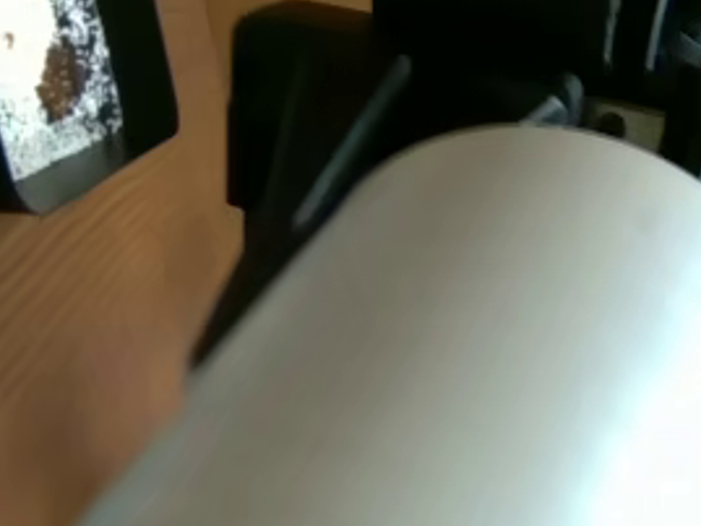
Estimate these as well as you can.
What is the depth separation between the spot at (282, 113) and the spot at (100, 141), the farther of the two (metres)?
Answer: 0.412 m.
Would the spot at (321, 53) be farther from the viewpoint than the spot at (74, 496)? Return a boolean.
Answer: False
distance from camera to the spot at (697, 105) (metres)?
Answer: 0.160 m.
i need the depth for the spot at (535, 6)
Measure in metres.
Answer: 0.165 m.
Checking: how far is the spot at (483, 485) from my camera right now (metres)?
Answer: 0.067 m.
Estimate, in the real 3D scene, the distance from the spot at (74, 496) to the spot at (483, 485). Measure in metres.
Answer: 0.469 m.
